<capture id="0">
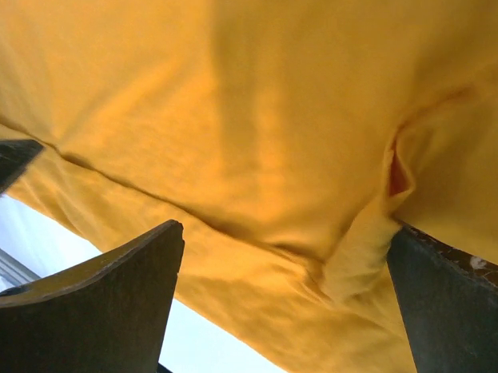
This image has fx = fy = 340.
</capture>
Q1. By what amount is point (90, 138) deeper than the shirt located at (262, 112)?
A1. 117 millimetres

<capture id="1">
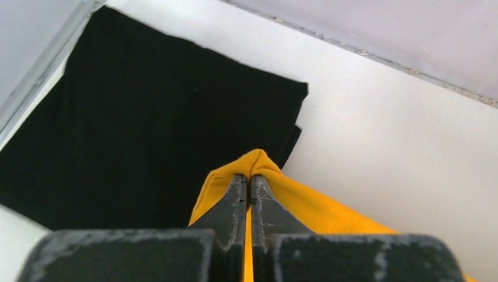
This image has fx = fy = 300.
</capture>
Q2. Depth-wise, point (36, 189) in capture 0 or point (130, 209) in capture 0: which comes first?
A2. point (130, 209) in capture 0

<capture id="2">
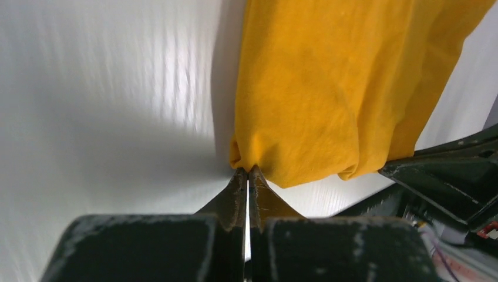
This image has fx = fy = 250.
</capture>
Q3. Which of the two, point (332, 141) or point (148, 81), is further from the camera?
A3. point (332, 141)

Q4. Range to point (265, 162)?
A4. 147 millimetres

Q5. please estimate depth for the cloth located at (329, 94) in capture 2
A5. 154 millimetres

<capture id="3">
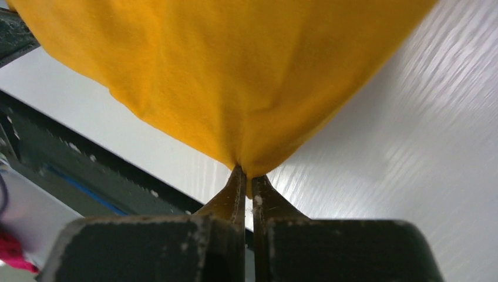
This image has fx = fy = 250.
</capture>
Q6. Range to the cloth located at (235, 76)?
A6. 121 millimetres

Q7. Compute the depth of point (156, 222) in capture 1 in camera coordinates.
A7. 281 millimetres

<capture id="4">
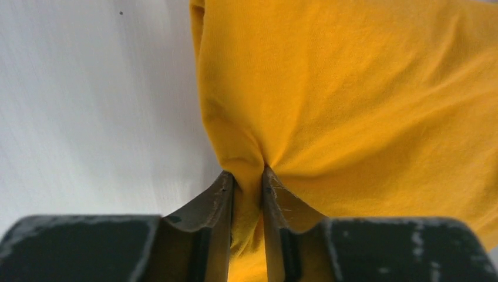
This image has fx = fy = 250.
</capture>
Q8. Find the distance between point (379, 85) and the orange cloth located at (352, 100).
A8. 16 millimetres

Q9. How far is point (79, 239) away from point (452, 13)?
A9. 178 millimetres

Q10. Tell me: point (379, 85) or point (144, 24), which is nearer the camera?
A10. point (144, 24)

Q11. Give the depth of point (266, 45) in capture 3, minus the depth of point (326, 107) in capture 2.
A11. -48 millimetres

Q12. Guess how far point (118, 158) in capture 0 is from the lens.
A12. 272 millimetres

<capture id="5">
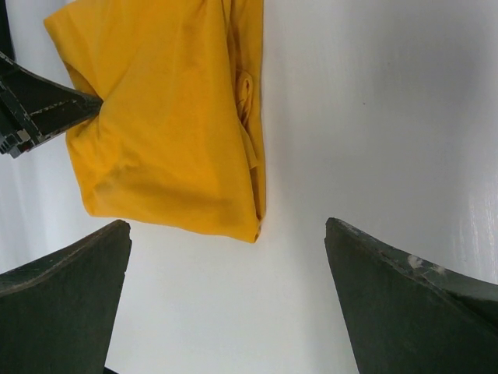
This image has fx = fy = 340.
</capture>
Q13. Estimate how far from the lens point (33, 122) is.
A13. 283 millimetres

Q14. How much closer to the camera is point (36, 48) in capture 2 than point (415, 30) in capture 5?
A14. 99 millimetres

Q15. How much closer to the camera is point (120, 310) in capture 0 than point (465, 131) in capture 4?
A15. 66 millimetres

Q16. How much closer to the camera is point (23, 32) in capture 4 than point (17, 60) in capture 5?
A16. 360 millimetres

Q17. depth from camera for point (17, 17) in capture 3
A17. 165 millimetres

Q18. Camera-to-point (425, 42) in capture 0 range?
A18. 113 millimetres

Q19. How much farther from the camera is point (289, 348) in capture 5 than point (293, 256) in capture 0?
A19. 58 millimetres

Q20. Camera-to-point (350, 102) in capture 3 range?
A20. 112 millimetres

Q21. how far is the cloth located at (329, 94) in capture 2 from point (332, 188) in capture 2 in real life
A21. 108 millimetres

